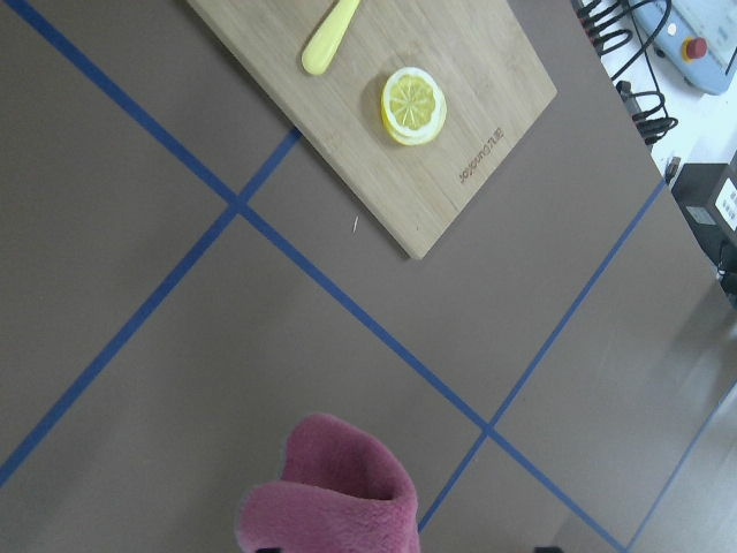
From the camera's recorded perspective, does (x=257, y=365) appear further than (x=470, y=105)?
No

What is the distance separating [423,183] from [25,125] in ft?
1.06

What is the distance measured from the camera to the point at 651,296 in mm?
732

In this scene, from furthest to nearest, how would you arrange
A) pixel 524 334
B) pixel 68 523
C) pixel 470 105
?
1. pixel 524 334
2. pixel 470 105
3. pixel 68 523

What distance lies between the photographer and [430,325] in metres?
0.56

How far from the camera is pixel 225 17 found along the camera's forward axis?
1.322 ft

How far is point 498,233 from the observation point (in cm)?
58.5

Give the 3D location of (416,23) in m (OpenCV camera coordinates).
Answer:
(0.042, -0.229, 0.478)

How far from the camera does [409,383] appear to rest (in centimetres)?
56.5

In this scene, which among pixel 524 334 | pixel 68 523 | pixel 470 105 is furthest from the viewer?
pixel 524 334

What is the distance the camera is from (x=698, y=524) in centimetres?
91.0

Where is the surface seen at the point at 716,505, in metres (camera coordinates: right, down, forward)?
(0.608, 0.395, 0.930)

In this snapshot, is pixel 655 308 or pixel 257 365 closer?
pixel 257 365

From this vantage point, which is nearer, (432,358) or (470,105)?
(470,105)

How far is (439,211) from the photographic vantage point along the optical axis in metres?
0.53

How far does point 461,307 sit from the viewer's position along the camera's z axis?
579 mm

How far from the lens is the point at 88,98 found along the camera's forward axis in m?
0.38

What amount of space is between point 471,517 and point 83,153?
564 mm

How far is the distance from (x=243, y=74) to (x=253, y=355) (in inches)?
9.35

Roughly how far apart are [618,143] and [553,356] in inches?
10.68

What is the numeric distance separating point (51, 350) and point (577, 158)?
0.56 metres

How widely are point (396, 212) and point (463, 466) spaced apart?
31.5 cm

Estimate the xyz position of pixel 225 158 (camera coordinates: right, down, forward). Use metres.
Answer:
(-0.117, -0.099, 0.436)
